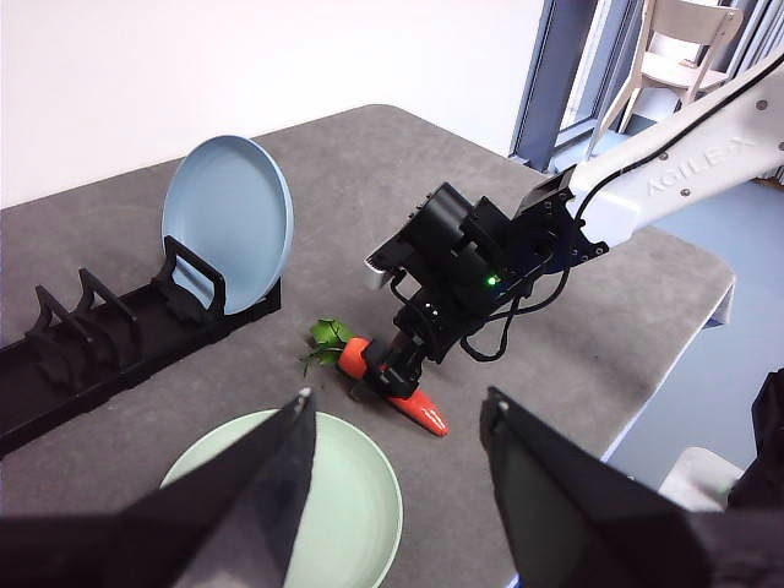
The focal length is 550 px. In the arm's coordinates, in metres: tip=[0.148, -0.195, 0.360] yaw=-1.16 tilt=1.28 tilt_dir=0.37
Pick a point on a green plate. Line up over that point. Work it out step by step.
Green plate: at (347, 542)
Where the gripper would land: below the image
Error right in the image ≈ -0.005 m
Error up in the image ≈ 0.163 m
Image right, in the arm's axes = (cos(yaw), sin(yaw)) = (cos(-1.16), sin(-1.16)) = (0.399, -0.917)
Image up, in the arm's axes = (-sin(yaw), cos(yaw)) = (0.917, 0.399)
Move = error right × image right + error up × image up = -0.005 × (0.399, -0.917) + 0.163 × (0.917, 0.399) = (0.147, 0.070) m
New position = tip + move = (0.148, -0.195) + (0.147, 0.070) = (0.295, -0.125) m
Distance to move = √(0.147² + 0.070²) = 0.163 m
Lined up to begin with (within 0.02 m)? 0.163 ≥ 0.02, so no
